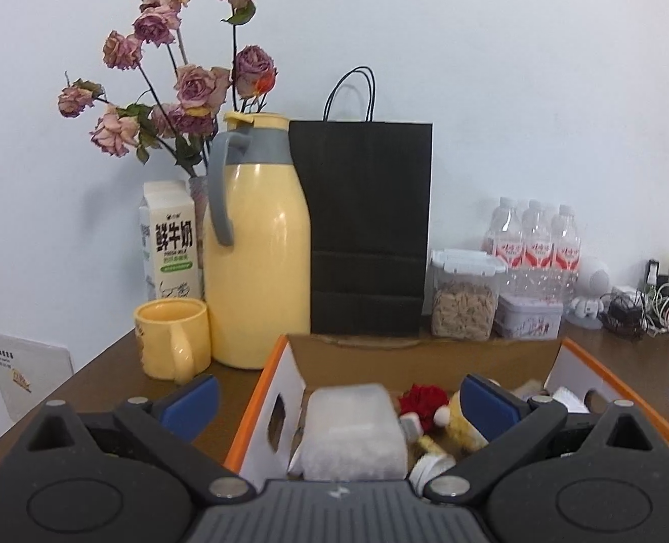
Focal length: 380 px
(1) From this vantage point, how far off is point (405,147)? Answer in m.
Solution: It's roughly 0.523 meters from the lens.
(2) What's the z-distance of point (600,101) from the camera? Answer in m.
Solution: Roughly 0.573 meters from the viewpoint.
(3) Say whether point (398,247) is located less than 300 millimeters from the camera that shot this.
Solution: no
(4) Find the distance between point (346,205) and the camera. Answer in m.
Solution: About 0.557 meters.
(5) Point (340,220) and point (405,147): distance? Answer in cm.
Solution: Around 14.6 centimeters.
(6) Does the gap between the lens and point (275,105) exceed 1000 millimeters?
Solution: no
